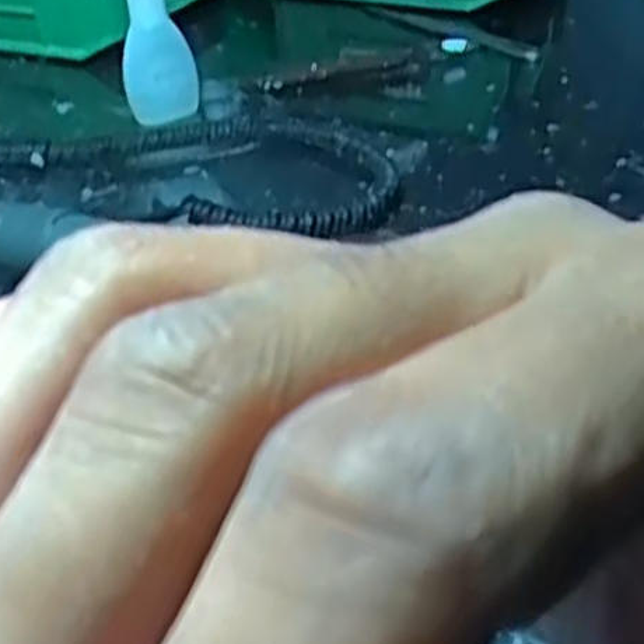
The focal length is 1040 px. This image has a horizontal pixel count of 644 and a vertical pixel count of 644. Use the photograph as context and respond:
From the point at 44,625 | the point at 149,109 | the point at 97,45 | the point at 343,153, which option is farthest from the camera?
the point at 97,45

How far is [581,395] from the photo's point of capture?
0.272 feet

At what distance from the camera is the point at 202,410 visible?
0.077 metres

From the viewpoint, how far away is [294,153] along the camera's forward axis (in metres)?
0.479

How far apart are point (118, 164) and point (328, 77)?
0.129 meters

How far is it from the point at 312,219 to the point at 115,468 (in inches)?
13.15

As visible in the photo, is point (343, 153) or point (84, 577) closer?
point (84, 577)

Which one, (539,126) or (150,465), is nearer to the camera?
(150,465)

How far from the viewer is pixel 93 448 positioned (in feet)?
0.252

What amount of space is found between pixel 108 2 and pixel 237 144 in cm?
14.6

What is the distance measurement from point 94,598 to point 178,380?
0.016 metres

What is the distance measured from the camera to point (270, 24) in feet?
2.243

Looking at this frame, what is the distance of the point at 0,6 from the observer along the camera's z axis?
2.020 feet

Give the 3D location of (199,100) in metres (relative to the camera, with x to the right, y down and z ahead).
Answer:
(-0.061, -0.112, 0.528)

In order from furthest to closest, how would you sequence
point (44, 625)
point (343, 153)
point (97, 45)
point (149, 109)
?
1. point (97, 45)
2. point (149, 109)
3. point (343, 153)
4. point (44, 625)

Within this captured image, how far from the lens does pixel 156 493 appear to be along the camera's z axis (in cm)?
7.5

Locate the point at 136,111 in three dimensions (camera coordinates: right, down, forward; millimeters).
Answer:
(-92, -104, 521)

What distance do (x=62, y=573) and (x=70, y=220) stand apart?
32.4 cm

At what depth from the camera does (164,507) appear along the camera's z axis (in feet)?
0.246

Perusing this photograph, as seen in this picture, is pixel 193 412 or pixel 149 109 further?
pixel 149 109

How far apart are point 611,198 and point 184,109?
0.221 m

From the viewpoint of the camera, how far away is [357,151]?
45.9cm

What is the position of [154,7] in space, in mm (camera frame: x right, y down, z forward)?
(-78, -147, 491)
